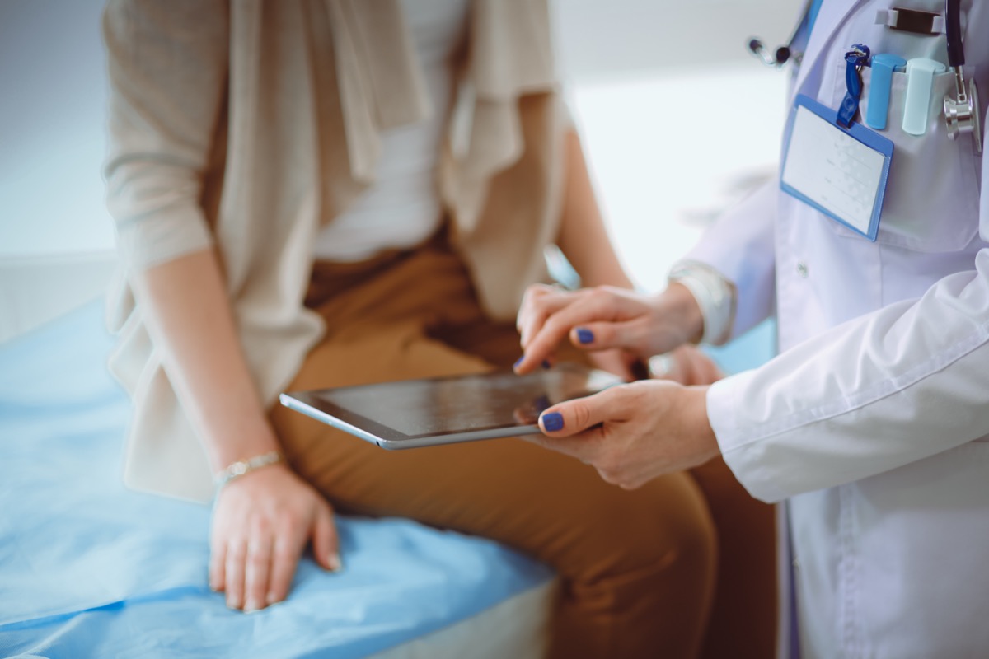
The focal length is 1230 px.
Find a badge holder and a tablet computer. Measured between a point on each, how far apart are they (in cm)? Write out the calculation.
Badge holder: pixel (837, 156), depth ≈ 79.6 cm
Tablet computer: pixel (449, 405), depth ≈ 83.1 cm
Gap in the image plane ≈ 30.0 cm
Depth gap = 83.1 - 79.6 = 3.5 cm
Distance = √(gap in the image plane² + depth gap²) = √(30.0² + 3.5²) = 30.2 cm
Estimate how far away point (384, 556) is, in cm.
92.0
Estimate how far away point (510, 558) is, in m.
0.955
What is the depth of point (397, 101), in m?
1.020
